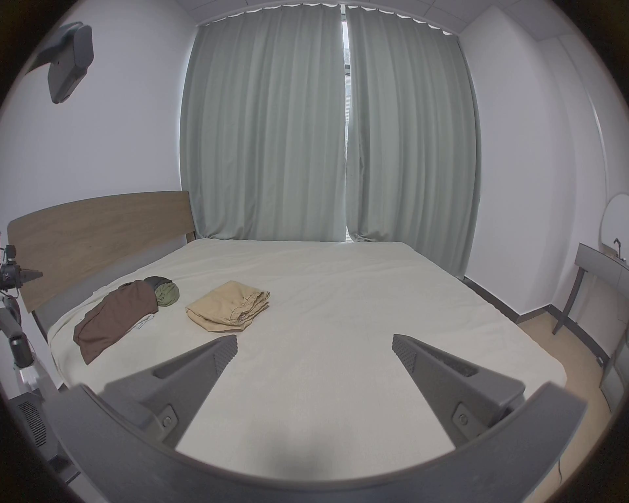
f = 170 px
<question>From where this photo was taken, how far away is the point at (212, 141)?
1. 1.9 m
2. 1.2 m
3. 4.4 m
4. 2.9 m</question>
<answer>2</answer>
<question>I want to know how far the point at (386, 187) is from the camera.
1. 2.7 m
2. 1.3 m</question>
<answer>2</answer>
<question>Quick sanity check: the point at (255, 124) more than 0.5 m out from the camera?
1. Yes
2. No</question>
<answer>1</answer>
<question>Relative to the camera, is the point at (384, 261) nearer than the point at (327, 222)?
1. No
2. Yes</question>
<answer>2</answer>
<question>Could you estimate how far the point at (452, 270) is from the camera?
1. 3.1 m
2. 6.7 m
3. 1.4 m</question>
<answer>3</answer>
